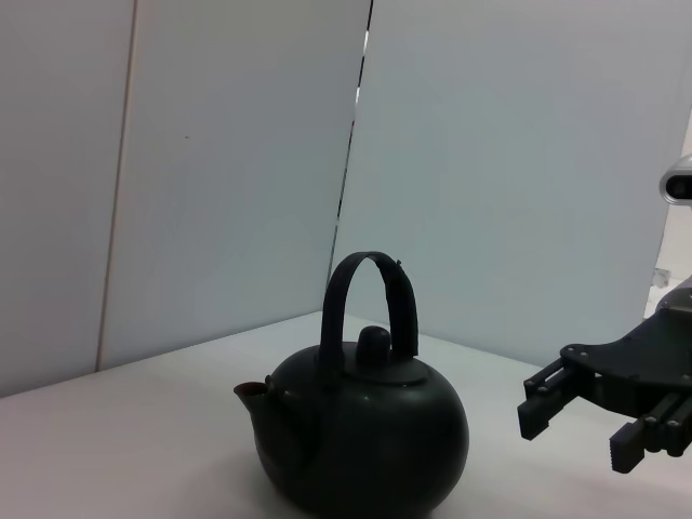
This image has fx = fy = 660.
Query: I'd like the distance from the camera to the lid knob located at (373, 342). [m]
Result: around 0.406 m
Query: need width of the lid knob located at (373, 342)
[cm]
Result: around 2.1 cm
